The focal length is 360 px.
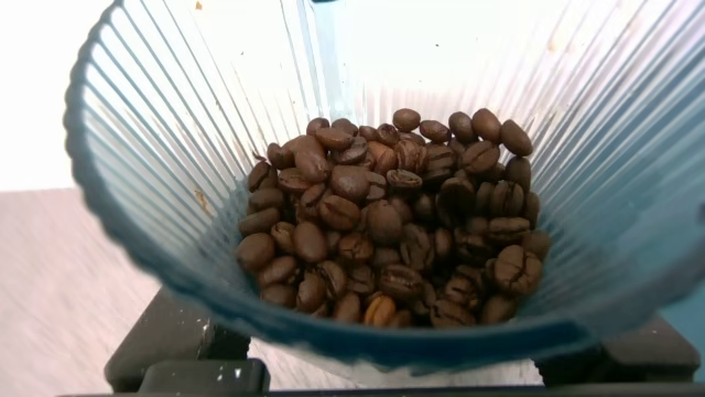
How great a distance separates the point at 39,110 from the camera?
0.322 meters

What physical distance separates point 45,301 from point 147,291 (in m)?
0.120

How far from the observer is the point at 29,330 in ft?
1.056

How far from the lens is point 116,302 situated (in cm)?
30.9

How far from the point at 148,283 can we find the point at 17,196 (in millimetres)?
307

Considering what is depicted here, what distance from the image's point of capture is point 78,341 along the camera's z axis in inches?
11.71

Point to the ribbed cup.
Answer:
[165, 143]

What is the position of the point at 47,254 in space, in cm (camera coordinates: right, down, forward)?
(-31.8, 6.1, 37.6)

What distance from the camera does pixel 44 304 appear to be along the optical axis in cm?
33.4

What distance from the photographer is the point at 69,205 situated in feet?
1.363

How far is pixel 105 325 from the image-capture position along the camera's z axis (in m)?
0.298

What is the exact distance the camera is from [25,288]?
0.355 metres

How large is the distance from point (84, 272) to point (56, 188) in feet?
0.545

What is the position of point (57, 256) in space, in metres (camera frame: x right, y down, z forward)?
(-0.302, 0.062, 0.369)
